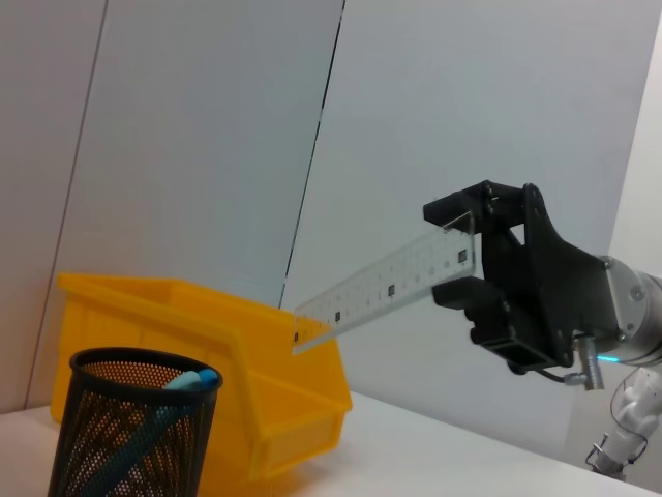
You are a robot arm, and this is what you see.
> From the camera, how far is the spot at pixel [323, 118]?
around 34.9 in
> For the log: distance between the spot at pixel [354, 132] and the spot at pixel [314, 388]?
around 17.2 in
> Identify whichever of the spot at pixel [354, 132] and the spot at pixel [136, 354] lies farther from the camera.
the spot at pixel [354, 132]
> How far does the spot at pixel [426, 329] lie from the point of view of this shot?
around 32.3 in
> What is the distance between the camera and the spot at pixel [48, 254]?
around 20.8 in
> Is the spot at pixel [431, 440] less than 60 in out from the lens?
yes
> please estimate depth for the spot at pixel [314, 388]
around 21.3 in
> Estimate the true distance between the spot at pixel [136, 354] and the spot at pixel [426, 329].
around 19.8 in
